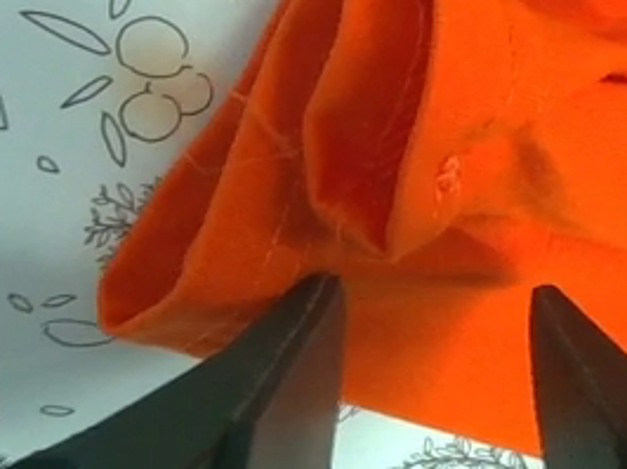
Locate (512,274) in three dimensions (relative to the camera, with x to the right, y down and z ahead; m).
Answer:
(0.035, 0.007, 0.162)

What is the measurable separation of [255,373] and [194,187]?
0.041m

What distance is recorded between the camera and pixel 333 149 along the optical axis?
12.8 cm

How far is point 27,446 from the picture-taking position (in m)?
0.151

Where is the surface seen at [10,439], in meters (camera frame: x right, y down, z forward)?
(-0.046, 0.031, 0.150)

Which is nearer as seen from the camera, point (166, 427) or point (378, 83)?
point (166, 427)

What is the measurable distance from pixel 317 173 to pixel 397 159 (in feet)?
0.038

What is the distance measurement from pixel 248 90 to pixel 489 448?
95 mm

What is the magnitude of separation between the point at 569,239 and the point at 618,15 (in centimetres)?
4.0

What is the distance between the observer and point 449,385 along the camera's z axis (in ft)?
0.554

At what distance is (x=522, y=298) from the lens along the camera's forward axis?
0.165 meters

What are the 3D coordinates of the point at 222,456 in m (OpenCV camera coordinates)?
(-0.008, 0.019, 0.083)

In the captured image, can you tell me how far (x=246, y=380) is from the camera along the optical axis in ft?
0.336

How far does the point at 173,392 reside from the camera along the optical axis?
100 millimetres

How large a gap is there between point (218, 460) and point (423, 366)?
8.9 centimetres

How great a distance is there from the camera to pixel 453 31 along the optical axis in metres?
0.118

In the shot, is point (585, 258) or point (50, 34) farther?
point (585, 258)

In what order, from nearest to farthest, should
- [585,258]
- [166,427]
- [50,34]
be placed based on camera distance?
[166,427] < [50,34] < [585,258]

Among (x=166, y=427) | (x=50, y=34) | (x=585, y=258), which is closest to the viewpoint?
(x=166, y=427)

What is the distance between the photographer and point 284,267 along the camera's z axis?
142 millimetres

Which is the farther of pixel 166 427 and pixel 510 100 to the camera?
pixel 510 100

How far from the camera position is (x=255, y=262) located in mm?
139
